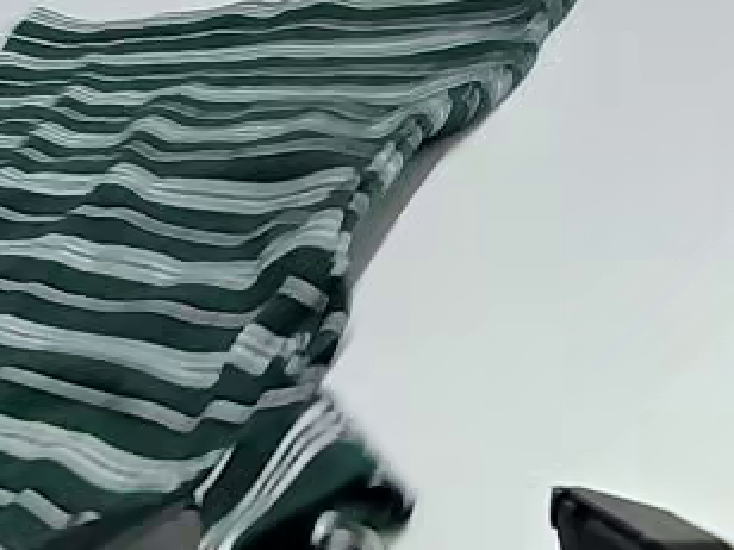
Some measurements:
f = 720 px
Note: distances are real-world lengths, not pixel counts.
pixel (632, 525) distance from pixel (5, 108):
42 centimetres
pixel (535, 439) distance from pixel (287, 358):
7 centimetres
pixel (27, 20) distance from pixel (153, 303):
35 centimetres
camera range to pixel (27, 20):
51 centimetres
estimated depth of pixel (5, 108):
42 centimetres
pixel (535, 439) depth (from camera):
16 centimetres
